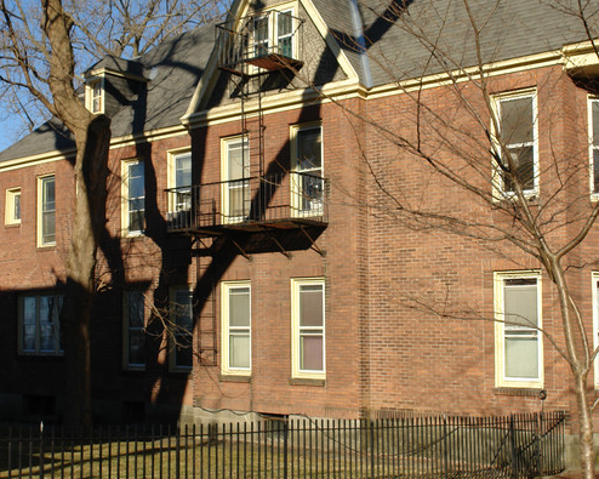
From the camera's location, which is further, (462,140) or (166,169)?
(166,169)

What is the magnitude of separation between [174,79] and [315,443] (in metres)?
12.2

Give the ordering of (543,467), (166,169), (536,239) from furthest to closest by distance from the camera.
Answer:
(166,169) > (543,467) > (536,239)

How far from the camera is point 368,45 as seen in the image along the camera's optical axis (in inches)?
837

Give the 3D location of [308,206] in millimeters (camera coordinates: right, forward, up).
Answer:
(201, 21037, 719)

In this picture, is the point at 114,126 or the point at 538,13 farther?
the point at 114,126

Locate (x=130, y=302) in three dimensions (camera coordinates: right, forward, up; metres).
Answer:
(-4.44, 25.82, -1.64)

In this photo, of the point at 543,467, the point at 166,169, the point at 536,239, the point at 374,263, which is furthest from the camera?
the point at 166,169

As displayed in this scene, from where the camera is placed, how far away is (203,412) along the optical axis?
23082 millimetres

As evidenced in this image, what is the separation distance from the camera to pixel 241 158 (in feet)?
72.6

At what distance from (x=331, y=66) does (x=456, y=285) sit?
222 inches

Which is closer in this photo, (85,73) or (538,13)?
(538,13)

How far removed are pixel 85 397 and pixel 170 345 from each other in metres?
5.21

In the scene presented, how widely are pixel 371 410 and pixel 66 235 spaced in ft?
39.1

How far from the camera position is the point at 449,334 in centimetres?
1876

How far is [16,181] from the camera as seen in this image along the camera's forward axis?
97.6 ft

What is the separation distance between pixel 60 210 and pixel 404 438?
1428cm

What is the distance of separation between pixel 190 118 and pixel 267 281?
15.2 feet

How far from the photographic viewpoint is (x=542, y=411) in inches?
683

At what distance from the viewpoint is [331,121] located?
2049 cm

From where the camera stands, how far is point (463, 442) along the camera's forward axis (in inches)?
665

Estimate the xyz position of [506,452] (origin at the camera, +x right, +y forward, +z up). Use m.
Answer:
(3.50, 16.34, -3.61)

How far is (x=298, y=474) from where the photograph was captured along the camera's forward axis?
15.3 meters
